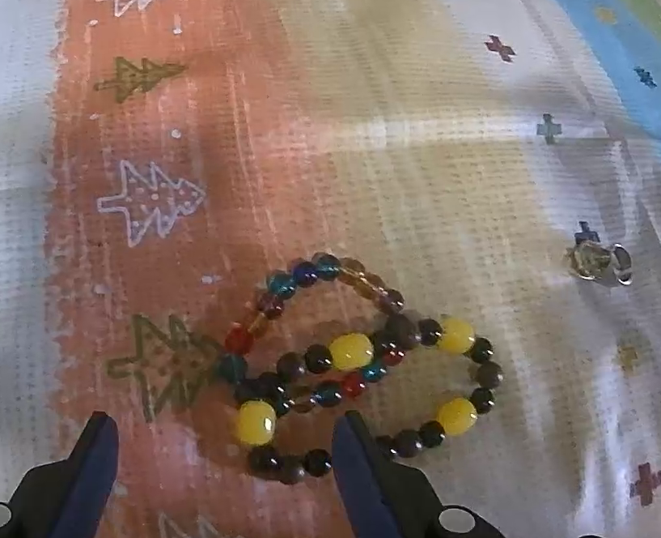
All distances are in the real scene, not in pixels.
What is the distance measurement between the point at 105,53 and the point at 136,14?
0.104 ft

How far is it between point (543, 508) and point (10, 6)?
1.175 feet

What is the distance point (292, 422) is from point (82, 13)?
8.93 inches

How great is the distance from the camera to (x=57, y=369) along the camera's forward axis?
0.149 m

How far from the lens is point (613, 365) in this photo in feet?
0.636

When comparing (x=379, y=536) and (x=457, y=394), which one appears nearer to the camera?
(x=379, y=536)

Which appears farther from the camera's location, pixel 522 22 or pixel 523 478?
pixel 522 22

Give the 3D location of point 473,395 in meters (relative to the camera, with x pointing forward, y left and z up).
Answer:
(0.177, -0.055, -0.046)

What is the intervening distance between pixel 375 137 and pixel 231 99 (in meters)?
0.065

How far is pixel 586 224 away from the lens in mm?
217

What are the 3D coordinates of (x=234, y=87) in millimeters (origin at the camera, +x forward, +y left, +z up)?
(209, 40, 81)

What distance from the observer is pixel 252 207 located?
0.189m

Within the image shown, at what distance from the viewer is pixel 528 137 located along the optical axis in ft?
0.751

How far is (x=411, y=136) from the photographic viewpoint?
0.704 feet

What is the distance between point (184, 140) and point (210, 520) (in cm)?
14.7

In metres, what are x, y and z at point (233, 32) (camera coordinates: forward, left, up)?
(0.224, 0.043, 0.118)

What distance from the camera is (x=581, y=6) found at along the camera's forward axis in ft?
1.000

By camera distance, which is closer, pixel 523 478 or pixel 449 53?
pixel 523 478

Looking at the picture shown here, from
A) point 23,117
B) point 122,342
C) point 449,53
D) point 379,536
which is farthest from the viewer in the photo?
point 449,53

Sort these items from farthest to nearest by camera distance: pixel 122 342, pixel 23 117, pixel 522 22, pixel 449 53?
pixel 522 22, pixel 449 53, pixel 23 117, pixel 122 342

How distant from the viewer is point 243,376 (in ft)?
0.535

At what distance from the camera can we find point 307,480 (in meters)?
0.156

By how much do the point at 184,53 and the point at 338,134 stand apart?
8.4 centimetres
